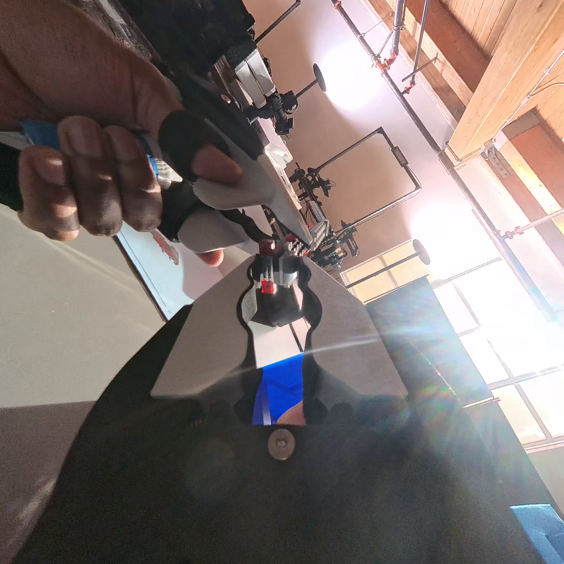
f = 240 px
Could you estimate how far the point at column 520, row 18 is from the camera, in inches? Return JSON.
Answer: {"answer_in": 66.6}
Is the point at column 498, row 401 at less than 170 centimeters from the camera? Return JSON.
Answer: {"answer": false}
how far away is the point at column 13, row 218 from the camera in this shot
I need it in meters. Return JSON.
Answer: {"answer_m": 0.143}
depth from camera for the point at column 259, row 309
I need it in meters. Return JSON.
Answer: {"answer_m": 0.380}
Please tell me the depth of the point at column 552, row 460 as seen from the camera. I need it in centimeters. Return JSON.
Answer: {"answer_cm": 290.4}
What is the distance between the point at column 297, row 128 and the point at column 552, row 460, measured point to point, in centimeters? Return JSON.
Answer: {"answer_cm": 592.8}
